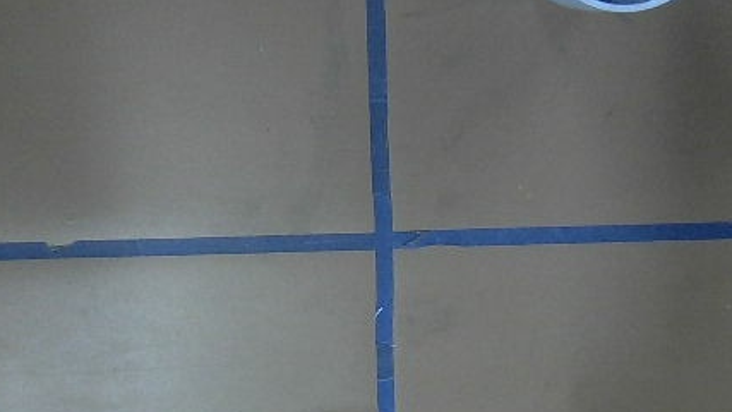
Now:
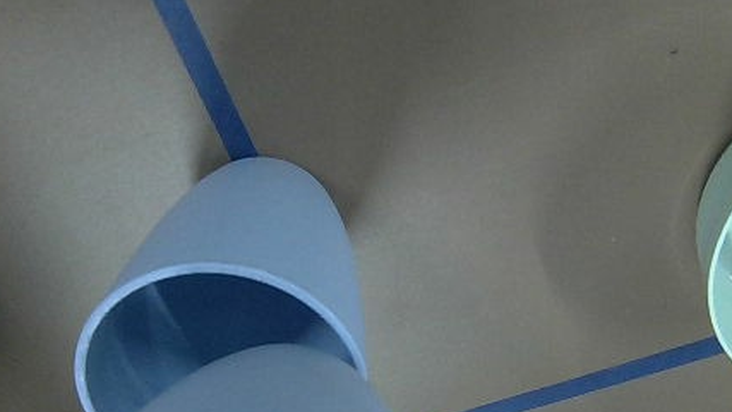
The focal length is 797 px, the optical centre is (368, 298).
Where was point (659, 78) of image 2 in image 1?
out of view
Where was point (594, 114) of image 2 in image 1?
out of view
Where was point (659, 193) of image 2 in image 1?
out of view
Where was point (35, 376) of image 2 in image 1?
out of view
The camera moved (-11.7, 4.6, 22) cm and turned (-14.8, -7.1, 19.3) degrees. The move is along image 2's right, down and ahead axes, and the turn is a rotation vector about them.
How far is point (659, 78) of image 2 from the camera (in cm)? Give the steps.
Same point in image 1: out of view, so can't triangulate
Depth ≈ 27.5 cm
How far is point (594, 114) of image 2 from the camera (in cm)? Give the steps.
Same point in image 1: out of view, so can't triangulate
Depth ≈ 28.2 cm
